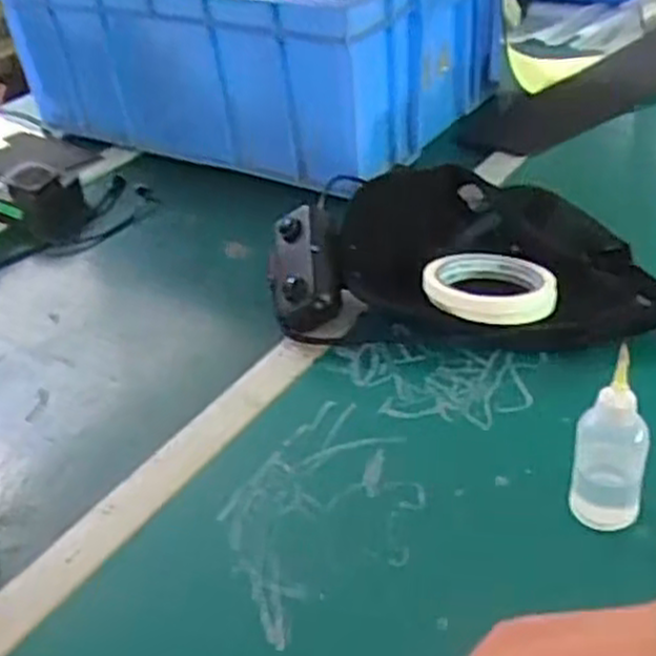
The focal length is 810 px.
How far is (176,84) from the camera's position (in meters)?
0.876

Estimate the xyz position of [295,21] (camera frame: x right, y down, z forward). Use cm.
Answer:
(-2.9, -27.6, 72.8)

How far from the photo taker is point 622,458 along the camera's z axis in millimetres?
435

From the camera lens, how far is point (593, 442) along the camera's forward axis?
442 mm

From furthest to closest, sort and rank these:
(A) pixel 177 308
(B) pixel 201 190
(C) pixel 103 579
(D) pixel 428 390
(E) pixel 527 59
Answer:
(E) pixel 527 59 → (B) pixel 201 190 → (A) pixel 177 308 → (D) pixel 428 390 → (C) pixel 103 579

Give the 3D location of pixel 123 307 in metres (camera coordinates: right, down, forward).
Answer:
(-0.179, -0.018, 0.721)

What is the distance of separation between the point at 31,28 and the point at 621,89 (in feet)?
2.330

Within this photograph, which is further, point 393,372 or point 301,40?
point 301,40

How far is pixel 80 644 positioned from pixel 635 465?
31.0cm

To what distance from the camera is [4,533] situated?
0.531 m

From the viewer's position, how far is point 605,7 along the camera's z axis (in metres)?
1.159

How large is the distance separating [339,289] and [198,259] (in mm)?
201

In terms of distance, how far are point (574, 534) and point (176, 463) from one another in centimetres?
25.6

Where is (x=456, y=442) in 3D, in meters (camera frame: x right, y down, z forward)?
(0.083, 0.074, 0.522)

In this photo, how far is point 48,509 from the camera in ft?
1.785

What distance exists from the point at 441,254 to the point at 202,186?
0.348 metres

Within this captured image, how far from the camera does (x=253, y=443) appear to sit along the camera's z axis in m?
0.538

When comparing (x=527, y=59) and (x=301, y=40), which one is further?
(x=527, y=59)

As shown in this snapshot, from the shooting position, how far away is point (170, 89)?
88.3 cm

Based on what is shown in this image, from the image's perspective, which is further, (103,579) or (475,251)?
(475,251)

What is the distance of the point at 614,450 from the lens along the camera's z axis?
0.436 m

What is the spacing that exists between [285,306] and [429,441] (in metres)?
0.160

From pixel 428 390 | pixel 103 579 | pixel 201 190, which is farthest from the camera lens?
pixel 201 190
